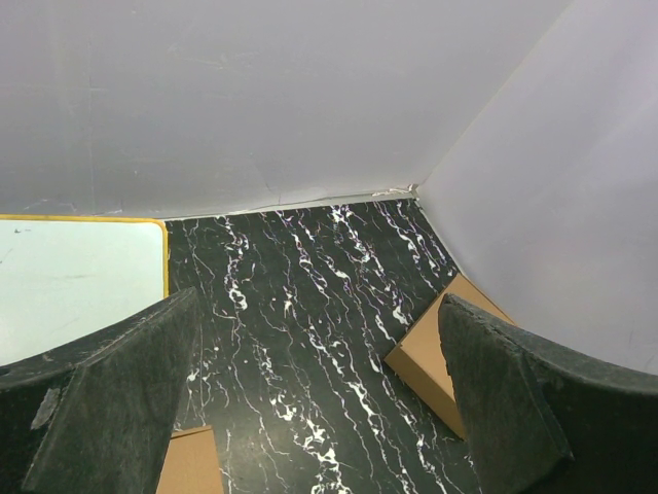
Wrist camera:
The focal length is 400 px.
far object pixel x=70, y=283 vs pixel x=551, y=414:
pixel x=70, y=283
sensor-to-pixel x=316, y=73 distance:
65.1 cm
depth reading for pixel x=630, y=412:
5.6 cm
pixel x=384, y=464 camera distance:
60.8 cm
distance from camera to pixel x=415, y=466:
62.5 cm
